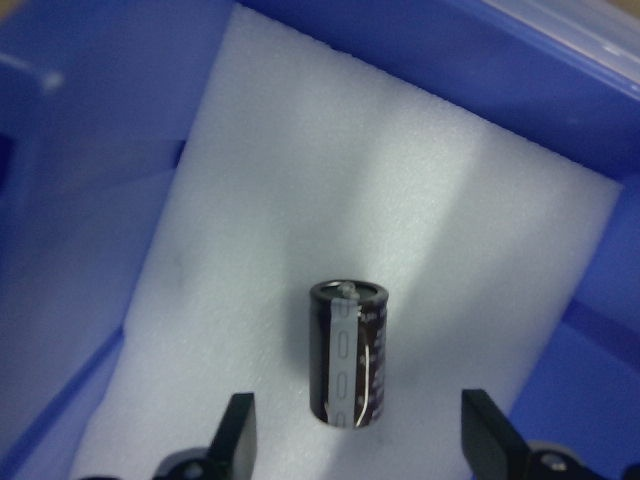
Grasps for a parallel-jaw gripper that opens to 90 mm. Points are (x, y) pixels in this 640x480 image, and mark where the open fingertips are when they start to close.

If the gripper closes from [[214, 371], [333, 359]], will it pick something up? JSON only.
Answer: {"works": false, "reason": "finger_hits_object"}

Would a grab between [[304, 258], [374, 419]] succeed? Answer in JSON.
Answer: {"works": true}

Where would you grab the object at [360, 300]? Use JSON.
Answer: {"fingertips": [[285, 344], [402, 340]]}

